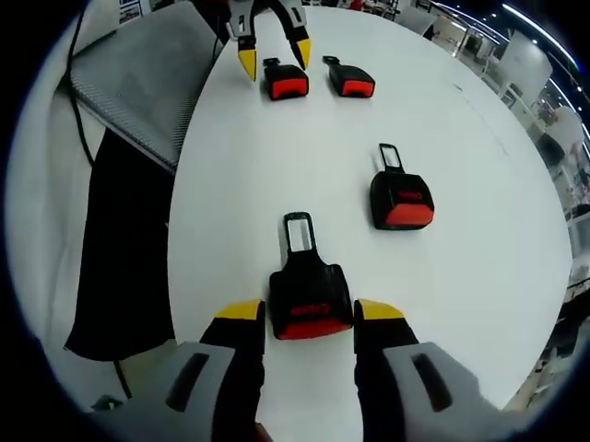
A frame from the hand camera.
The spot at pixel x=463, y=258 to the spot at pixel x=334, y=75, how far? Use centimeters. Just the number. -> 29.0
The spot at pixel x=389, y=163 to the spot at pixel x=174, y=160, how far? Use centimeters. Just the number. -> 23.2
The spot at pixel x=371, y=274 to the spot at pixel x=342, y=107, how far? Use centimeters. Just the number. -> 21.1
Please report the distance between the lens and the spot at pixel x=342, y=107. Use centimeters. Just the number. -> 22.5
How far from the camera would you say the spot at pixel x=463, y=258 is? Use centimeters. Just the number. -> 15.1
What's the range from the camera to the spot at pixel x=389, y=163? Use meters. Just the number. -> 0.179
